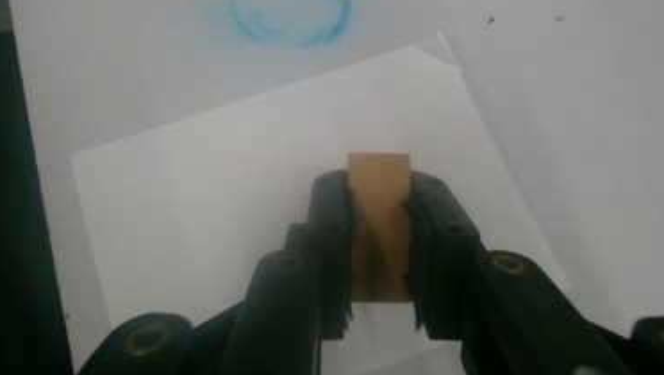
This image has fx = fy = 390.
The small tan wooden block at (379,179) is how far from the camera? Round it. 10 cm
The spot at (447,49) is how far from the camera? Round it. 15 cm
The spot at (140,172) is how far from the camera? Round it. 14 cm
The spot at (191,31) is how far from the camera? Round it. 15 cm
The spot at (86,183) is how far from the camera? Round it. 14 cm
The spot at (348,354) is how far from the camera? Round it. 13 cm
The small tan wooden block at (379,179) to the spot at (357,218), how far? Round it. 1 cm
